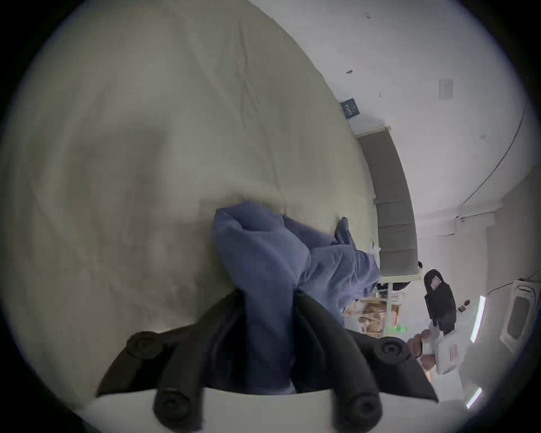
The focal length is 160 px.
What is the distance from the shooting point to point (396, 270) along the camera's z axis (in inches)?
29.75

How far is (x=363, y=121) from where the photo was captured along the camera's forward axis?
3.290 ft

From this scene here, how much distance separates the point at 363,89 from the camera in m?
0.72

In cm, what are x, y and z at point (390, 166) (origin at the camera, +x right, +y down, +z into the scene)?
(85.9, -36.4, 89.8)

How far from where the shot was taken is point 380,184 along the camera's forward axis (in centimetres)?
91.3

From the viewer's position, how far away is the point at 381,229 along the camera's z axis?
0.86 meters

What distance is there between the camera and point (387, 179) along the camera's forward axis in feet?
2.94

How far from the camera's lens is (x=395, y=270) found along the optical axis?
757 mm

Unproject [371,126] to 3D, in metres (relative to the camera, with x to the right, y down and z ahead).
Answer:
(0.845, -0.763, 1.034)

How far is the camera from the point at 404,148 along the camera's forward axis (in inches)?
34.54

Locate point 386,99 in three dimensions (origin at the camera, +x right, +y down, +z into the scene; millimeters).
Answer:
(832, -846, 740)

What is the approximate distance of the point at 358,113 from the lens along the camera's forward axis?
0.94 metres
